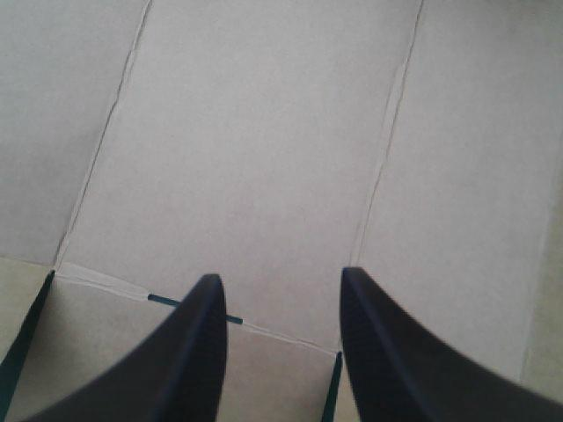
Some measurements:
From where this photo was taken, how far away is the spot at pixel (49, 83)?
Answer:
Looks like 293 mm.
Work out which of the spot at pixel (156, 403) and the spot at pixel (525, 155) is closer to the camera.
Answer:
The nearer one is the spot at pixel (156, 403).
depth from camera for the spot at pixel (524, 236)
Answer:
About 272 mm.
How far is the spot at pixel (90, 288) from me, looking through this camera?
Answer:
Approximately 272 mm.
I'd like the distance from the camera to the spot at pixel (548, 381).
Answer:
That's 258 mm.
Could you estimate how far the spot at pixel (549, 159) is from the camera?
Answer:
Looks like 279 mm.
